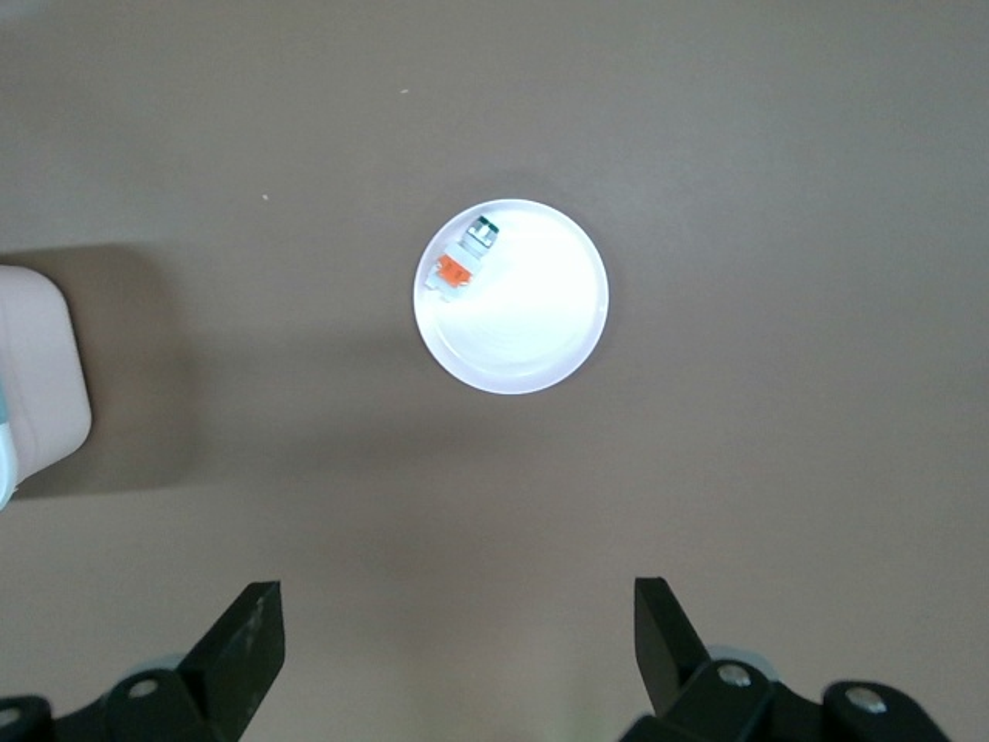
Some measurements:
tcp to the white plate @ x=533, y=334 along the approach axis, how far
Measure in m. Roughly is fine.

approximately 0.43 metres

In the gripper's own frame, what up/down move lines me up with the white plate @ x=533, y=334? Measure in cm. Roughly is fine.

5 centimetres up

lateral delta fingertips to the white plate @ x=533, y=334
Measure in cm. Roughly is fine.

5 centimetres to the right

